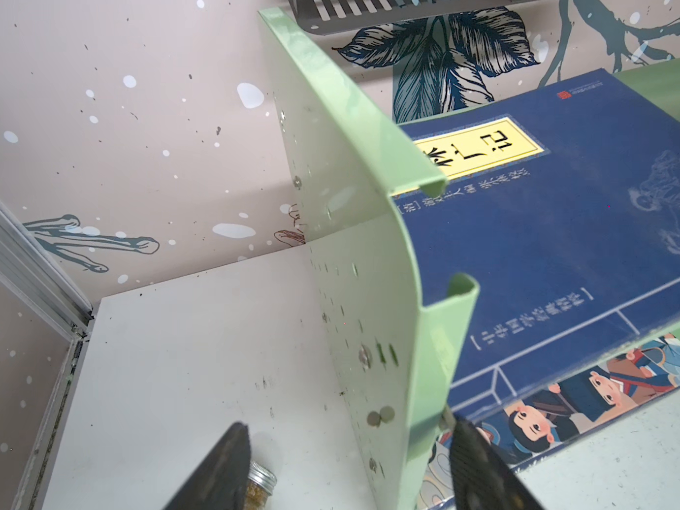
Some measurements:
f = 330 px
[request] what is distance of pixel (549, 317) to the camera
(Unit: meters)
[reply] 0.112
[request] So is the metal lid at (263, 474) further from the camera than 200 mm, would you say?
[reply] yep
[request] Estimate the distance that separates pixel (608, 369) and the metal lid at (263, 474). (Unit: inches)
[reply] 11.9
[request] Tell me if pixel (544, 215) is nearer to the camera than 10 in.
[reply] yep
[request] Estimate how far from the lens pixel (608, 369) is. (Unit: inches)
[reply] 9.5
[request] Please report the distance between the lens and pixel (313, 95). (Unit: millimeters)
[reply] 98
